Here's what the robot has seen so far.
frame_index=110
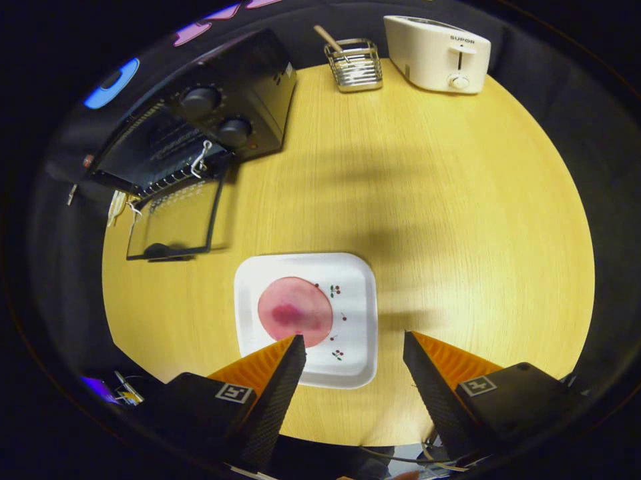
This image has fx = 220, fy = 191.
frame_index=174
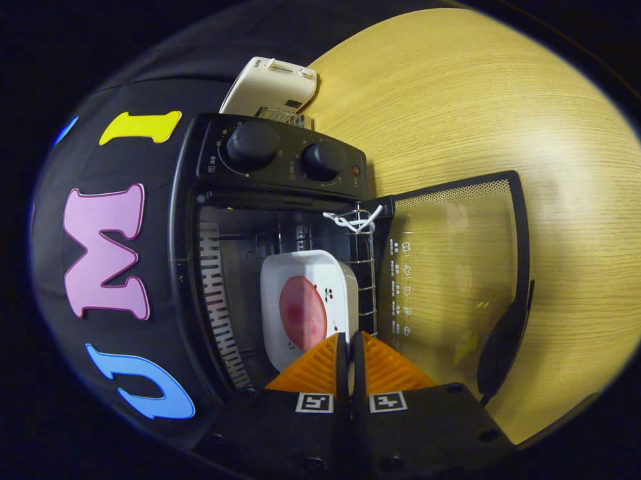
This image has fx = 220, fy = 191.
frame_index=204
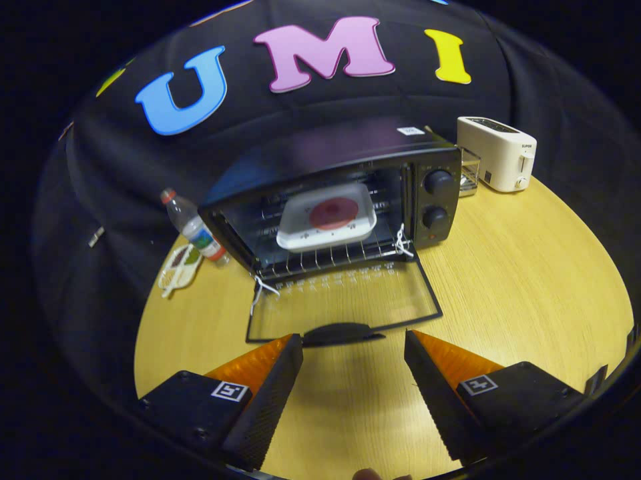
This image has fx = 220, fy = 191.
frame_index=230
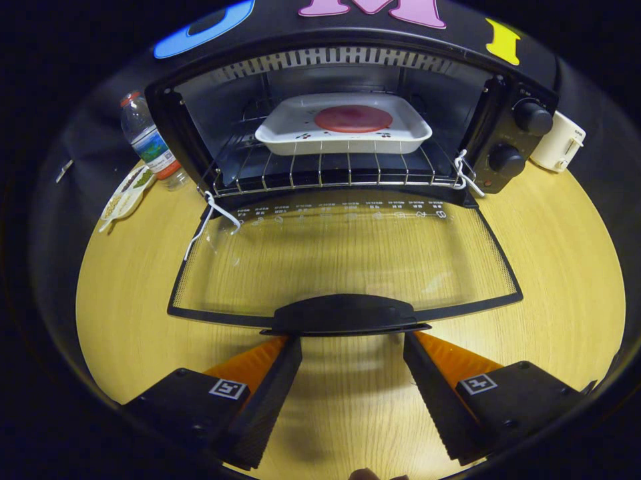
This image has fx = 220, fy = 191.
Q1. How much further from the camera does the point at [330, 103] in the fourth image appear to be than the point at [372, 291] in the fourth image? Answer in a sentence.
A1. The point at [330, 103] in the fourth image is 6.7 cm farther back.

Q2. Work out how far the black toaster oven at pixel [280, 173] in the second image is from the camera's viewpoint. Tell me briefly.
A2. Roughly 13.9 cm.

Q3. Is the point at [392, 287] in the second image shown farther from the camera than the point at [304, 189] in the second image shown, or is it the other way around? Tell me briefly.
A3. Farther: the point at [392, 287] in the second image shown

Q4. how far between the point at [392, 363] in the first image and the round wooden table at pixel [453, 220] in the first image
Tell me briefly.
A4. Estimated: 19.6 cm.

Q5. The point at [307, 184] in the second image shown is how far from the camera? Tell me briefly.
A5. Depth: 15.1 cm.

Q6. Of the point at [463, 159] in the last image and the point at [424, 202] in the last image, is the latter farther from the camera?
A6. yes

